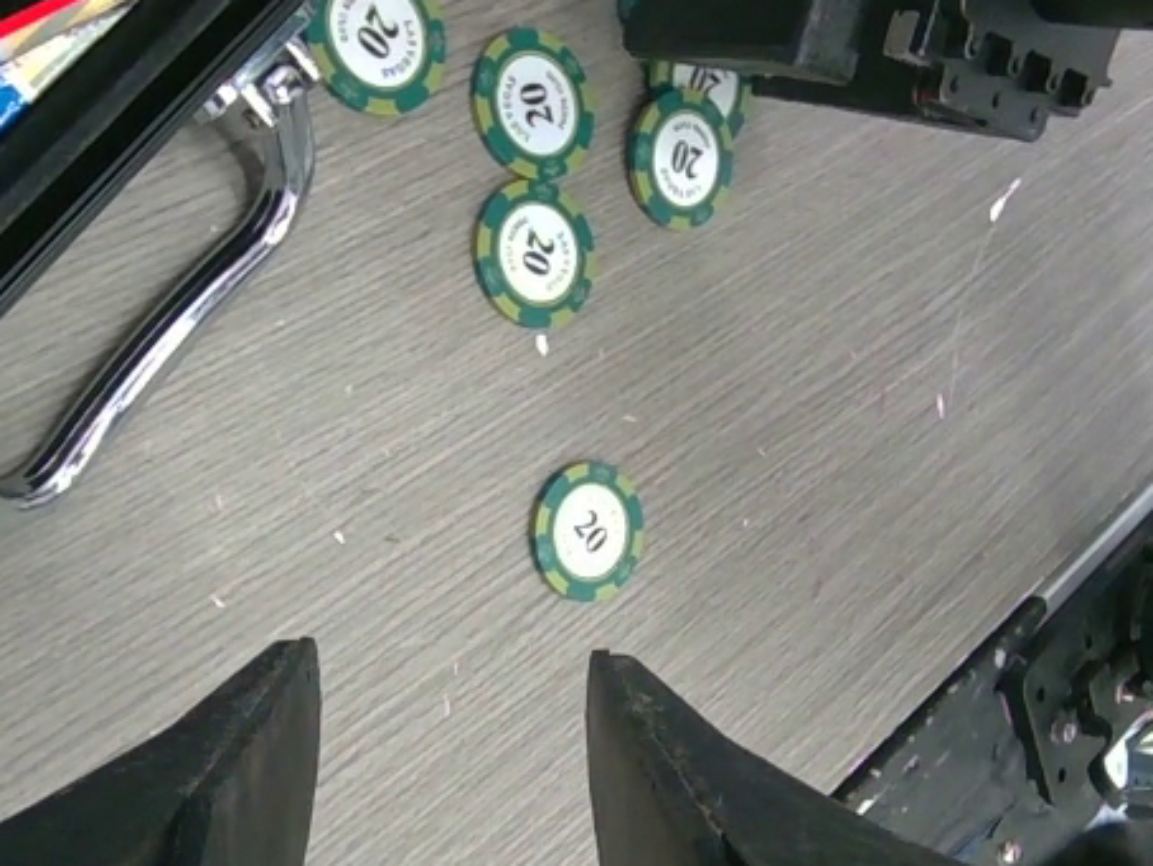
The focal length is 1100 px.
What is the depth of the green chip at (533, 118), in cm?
29.0
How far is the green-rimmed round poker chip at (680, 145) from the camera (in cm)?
32.1
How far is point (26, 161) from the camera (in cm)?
20.0
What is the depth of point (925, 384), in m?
0.402
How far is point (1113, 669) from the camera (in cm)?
46.1
